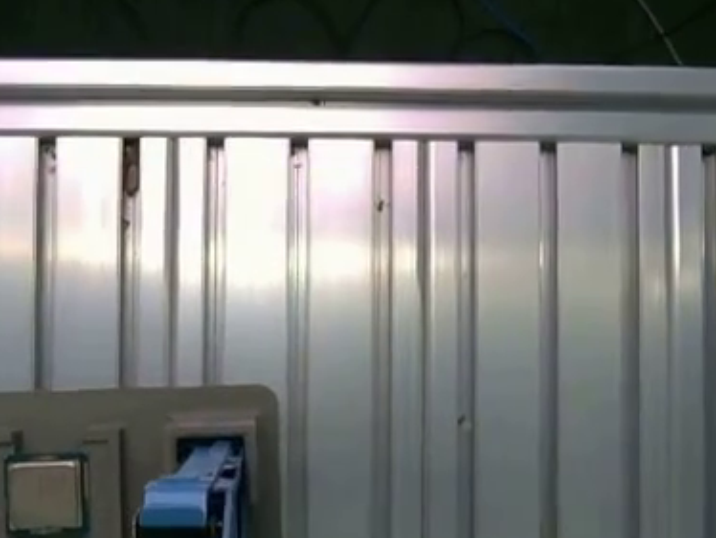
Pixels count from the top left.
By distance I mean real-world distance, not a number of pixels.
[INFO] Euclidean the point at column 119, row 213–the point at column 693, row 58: 1.2 m.
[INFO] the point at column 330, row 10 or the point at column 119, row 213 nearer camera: The point at column 119, row 213.
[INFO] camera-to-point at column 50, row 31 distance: 1.2 m.
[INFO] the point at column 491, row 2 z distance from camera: 1.3 m.
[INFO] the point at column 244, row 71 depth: 0.4 m.
